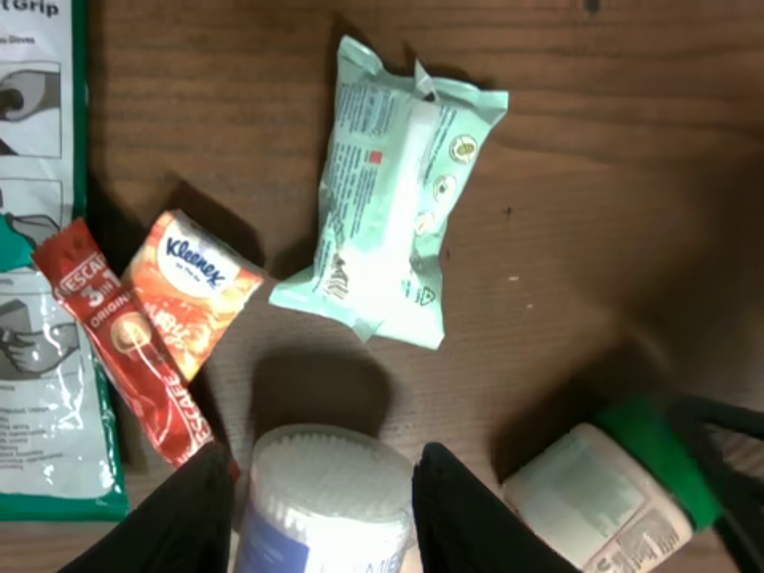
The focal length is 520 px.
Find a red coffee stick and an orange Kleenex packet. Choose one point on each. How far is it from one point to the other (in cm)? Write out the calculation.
Red coffee stick: at (89, 293), depth ≈ 20.7 cm
Orange Kleenex packet: at (193, 279), depth ≈ 22.7 cm
Offset across the image ≈ 3.8 cm
Depth offset = 22.7 - 20.7 = 2.0 cm
Distance = √(offset across the image² + depth offset²) = √(3.8² + 2.0²) = 4.3 cm
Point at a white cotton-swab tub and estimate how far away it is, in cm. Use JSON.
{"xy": [327, 518], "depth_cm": 20.5}
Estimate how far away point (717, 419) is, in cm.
21.7
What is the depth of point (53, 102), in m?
0.211
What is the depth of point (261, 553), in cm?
21.6
